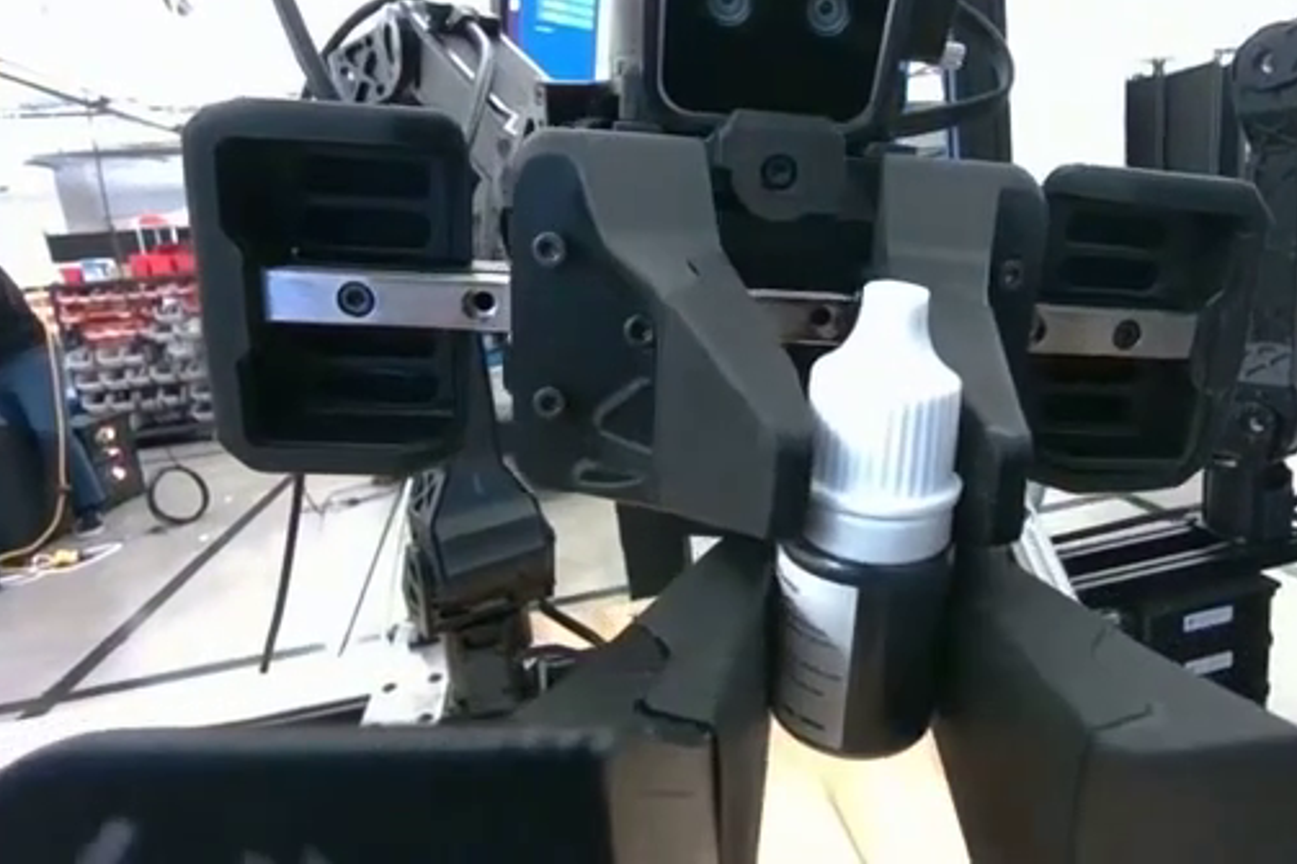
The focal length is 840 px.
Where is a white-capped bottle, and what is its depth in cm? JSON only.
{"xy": [867, 563], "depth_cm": 8.1}
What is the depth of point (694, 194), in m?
0.129
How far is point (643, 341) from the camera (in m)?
0.134
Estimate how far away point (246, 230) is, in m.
0.136
